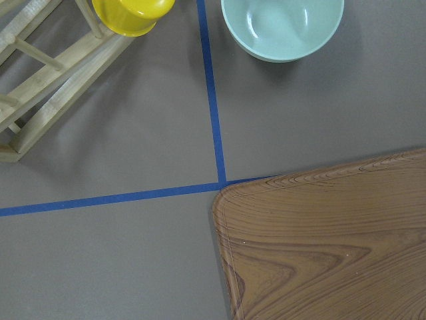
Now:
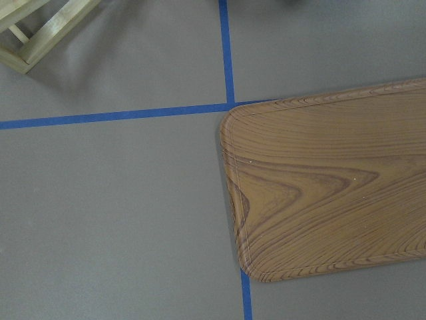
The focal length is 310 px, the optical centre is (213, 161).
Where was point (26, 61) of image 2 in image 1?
[18, 151]
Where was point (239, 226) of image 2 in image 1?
[236, 306]
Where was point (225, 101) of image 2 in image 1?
[217, 180]
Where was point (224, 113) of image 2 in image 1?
[216, 192]
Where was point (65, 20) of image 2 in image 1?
[55, 109]
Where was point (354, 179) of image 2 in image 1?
[347, 255]
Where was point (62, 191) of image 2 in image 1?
[58, 277]
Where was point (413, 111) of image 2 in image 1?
[402, 185]
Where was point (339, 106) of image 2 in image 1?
[329, 183]
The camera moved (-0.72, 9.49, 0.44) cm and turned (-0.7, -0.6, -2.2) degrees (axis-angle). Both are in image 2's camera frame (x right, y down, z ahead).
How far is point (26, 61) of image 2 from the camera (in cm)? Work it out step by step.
Same point in image 1: (18, 151)
Lens distortion: small
With the camera's turn undone = (18, 151) rotated by (0.7, 0.6, 2.2) degrees = (23, 140)
Shift in y = 140 - 61 = 79 px
Pixels from centre = 140 - 161 = -21 px
Depth = (focal length * move down - pixels from centre * move ahead) / shift = (310 * 9.49 - (-21) * 0.44) / 79 = (2941.9 - (-9.24)) / 79 = 2951.14 / 79 = 37.4 cm
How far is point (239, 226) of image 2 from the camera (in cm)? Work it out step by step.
Same point in image 1: (236, 306)
Lens distortion: small
With the camera's turn undone = (236, 306) rotated by (0.7, 0.6, 2.2) degrees = (234, 302)
Shift in y = 302 - 226 = 76 px
Pixels from centre = 302 - 161 = 141 px
Depth = (focal length * move down - pixels from centre * move ahead) / shift = (310 * 9.49 - 141 * 0.44) / 76 = (2941.9 - 62.04) / 76 = 2879.86 / 76 = 37.9 cm
